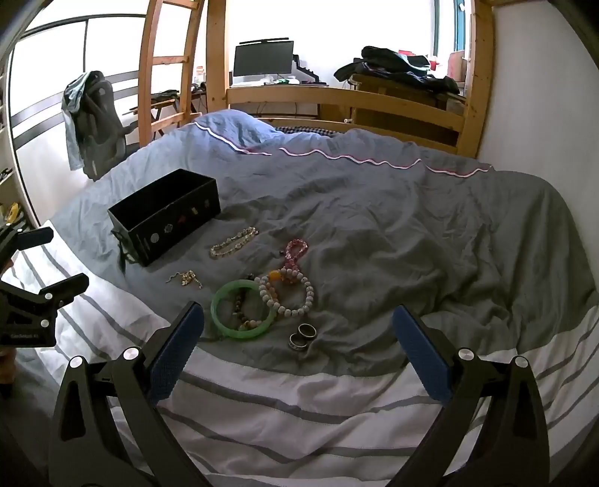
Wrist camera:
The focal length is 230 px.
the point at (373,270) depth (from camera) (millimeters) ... 284
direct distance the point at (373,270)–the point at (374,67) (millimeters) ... 954
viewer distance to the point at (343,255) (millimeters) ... 303
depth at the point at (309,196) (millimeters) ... 418
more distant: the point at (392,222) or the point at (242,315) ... point at (392,222)
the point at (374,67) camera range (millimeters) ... 759
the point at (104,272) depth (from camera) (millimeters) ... 254
